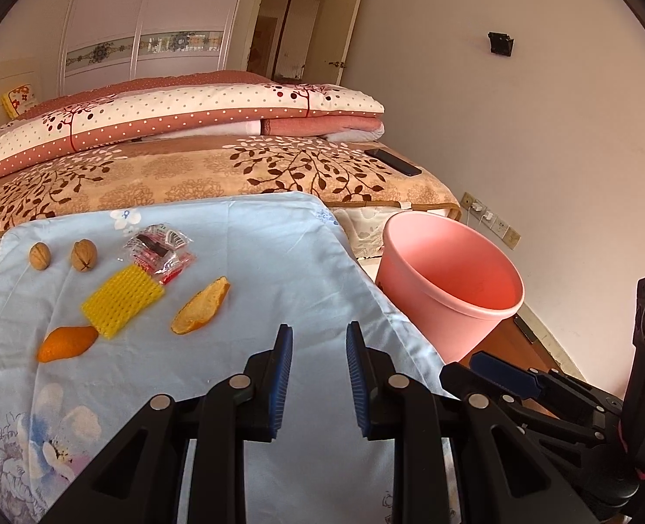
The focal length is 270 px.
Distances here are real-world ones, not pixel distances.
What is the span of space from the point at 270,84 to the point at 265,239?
482 millimetres

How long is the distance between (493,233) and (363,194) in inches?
42.27

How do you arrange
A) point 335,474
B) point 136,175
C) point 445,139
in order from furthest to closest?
point 445,139 > point 136,175 > point 335,474

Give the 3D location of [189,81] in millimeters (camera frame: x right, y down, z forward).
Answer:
(-743, -1019, 1116)

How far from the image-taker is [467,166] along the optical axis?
1.315 meters

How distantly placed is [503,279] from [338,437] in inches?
13.56

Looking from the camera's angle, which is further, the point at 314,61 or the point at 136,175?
the point at 314,61

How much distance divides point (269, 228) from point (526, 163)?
133.8 cm

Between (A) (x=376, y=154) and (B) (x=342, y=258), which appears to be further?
(A) (x=376, y=154)

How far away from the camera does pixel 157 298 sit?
0.706 feet

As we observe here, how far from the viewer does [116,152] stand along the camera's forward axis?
42.9 centimetres

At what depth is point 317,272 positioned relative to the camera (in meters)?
0.299

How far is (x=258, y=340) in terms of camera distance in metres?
0.215

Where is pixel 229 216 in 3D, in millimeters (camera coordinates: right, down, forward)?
(-123, -61, 339)

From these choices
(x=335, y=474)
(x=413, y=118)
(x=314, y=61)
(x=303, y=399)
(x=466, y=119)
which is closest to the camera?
(x=335, y=474)

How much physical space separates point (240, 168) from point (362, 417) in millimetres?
475

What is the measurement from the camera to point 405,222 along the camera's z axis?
39.1cm

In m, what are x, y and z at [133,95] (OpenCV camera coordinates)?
(-0.462, -0.411, 0.438)

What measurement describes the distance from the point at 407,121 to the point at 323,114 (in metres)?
1.335

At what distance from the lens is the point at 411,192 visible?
0.587 metres

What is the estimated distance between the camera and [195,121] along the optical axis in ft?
1.674

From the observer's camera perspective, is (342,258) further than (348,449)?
Yes

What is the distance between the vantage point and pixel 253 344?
21.0 centimetres
